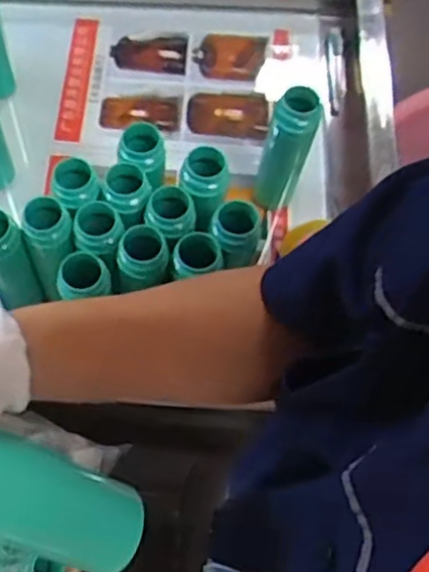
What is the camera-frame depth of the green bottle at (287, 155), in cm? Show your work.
Edge pixels: (304, 86), (269, 210)
Actual span across the view ≈ 13.9 cm
Span in pixels = sqrt((304 - 269)^2 + (210 - 86)^2) = 129 px
Focal length ≈ 670 px
Depth = focal length * actual span / span in pixels = 670 * 13.9 / 129 = 72.2 cm
